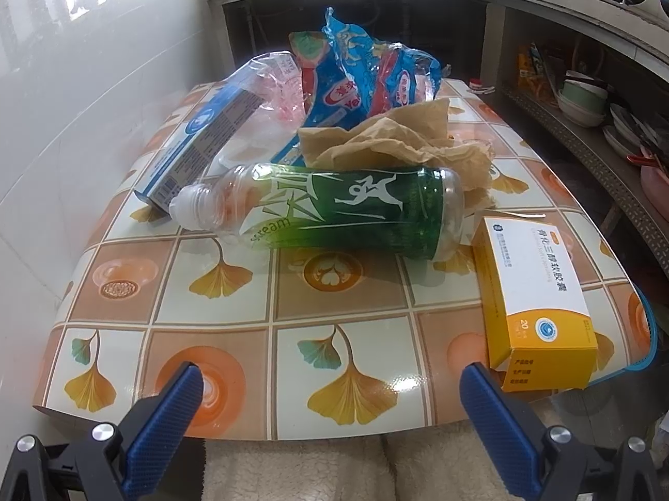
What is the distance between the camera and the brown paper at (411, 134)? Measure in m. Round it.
0.22m
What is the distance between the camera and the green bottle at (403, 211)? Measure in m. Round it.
0.20m
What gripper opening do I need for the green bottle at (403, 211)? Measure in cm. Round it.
6cm
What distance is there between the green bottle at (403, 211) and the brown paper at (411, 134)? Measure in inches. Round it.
3in
